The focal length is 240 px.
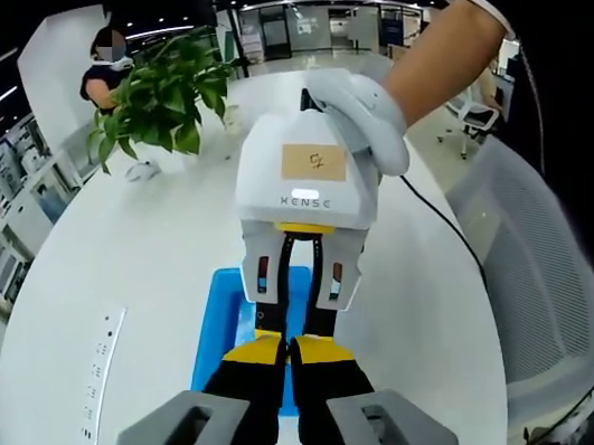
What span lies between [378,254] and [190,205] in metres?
0.378

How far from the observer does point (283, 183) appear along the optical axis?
0.304 feet

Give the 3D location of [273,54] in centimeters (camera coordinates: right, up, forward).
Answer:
(-53.3, 422.1, 479.8)

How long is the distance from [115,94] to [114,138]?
0.165 metres

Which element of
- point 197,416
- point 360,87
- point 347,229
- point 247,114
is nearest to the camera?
point 197,416

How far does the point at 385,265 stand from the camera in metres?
0.320

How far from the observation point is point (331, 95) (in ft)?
0.309

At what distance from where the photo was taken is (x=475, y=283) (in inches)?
10.74

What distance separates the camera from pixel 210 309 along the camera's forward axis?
24.6 cm

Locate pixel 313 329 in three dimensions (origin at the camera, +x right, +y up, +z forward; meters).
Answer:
(0.013, -0.077, 0.159)

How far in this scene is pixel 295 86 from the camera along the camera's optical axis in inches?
40.94

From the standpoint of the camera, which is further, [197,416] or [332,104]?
[332,104]

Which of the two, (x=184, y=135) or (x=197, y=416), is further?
(x=184, y=135)

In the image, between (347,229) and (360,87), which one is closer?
(360,87)

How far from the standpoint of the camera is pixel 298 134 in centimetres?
9.6

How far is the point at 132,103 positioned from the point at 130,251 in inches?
12.32

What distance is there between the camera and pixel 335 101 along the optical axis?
95mm

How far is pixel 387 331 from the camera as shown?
25.3 cm

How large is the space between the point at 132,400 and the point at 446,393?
16.07 inches

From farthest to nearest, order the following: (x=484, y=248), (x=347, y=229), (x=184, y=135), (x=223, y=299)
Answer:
(x=184, y=135) > (x=484, y=248) > (x=223, y=299) > (x=347, y=229)

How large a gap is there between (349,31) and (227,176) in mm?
5911

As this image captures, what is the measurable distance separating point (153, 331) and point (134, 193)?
42.7 centimetres

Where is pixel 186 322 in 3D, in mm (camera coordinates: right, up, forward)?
(-155, -140, 284)
